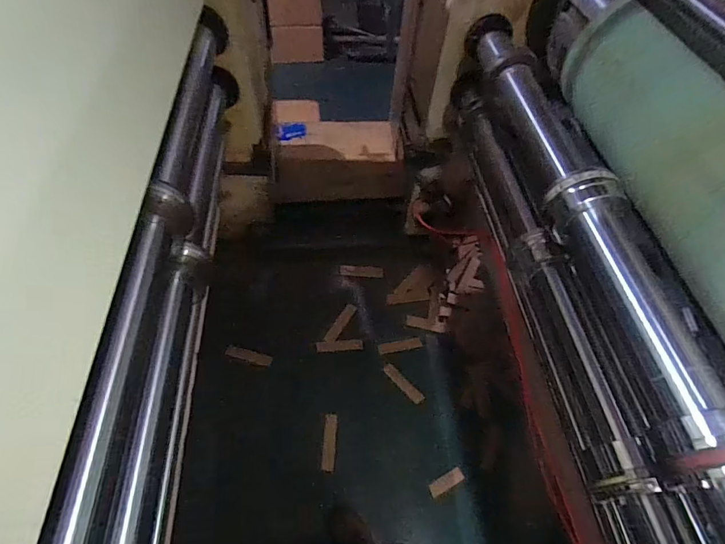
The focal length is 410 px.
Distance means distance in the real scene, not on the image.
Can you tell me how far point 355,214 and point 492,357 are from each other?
741 millimetres

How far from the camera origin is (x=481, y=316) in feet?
5.02

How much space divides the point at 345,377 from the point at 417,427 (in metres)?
0.30

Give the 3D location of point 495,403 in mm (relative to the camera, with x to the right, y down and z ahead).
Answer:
(452, 447, 1400)

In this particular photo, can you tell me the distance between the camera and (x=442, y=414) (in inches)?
55.16

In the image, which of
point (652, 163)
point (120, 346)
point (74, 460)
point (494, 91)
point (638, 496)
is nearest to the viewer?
point (74, 460)

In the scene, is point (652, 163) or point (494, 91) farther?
point (494, 91)

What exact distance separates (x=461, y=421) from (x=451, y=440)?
7.4cm

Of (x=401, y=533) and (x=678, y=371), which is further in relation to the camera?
(x=401, y=533)

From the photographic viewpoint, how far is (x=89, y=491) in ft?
1.38

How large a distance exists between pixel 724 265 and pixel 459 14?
2.674 feet

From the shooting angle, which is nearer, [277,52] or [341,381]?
[341,381]

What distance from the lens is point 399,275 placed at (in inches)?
62.05

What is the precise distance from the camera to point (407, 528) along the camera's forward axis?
1.21 metres

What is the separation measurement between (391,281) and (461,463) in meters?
0.66

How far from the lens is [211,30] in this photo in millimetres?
952

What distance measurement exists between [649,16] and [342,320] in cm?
117.4

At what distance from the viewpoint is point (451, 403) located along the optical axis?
1.42 metres

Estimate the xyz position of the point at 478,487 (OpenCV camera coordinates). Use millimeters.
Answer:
(358, 668, 1273)

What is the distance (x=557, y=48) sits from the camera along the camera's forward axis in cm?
93.3

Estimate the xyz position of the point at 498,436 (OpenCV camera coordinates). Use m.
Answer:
(0.446, 0.538, 1.346)

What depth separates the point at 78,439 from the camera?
431 mm

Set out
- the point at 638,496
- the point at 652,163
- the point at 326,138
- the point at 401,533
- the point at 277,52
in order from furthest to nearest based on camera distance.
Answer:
the point at 277,52
the point at 326,138
the point at 401,533
the point at 652,163
the point at 638,496
